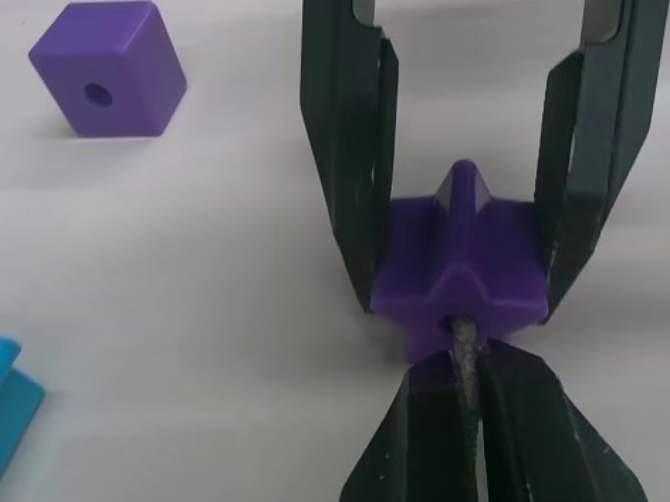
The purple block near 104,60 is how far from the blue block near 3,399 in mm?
about 95mm

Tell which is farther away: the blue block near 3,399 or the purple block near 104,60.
the purple block

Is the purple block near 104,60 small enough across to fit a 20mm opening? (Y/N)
N

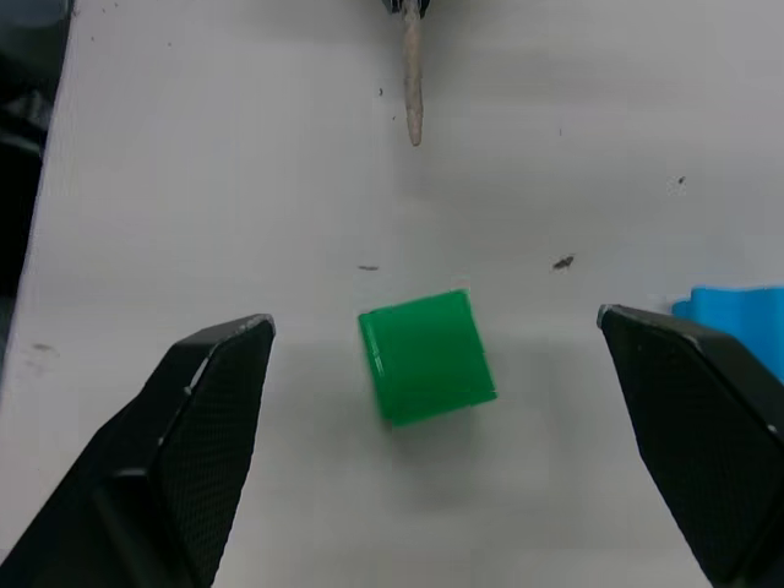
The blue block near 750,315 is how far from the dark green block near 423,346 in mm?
about 85mm

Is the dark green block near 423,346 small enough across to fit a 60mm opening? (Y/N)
Y

